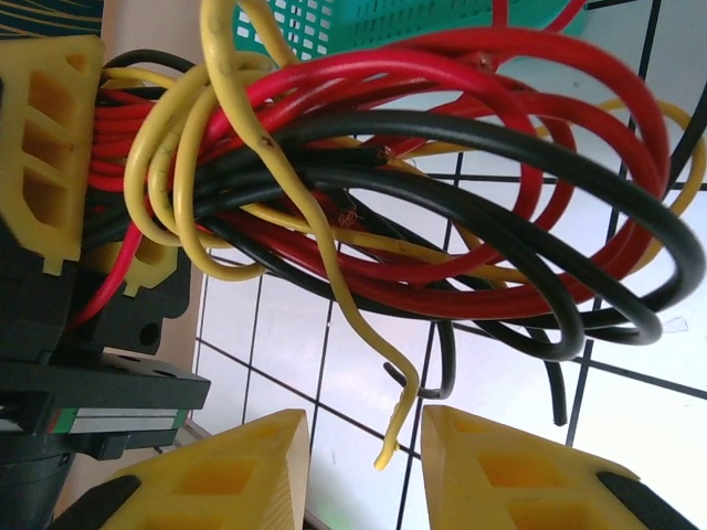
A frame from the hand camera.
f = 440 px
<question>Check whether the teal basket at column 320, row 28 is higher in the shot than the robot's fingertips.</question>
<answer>yes</answer>
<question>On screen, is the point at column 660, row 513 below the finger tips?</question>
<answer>yes</answer>
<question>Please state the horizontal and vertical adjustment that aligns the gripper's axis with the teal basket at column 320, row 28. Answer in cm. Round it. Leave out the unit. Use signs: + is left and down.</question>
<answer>[3, -9]</answer>
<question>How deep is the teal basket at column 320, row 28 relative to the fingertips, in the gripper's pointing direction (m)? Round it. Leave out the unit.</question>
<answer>0.34</answer>
